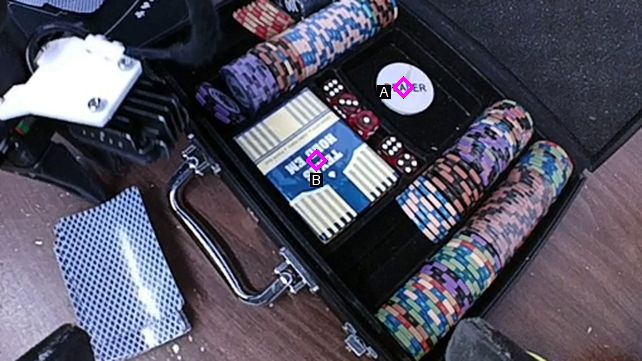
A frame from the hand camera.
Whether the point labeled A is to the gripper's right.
yep
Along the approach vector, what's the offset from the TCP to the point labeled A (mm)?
243
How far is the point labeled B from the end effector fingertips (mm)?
182
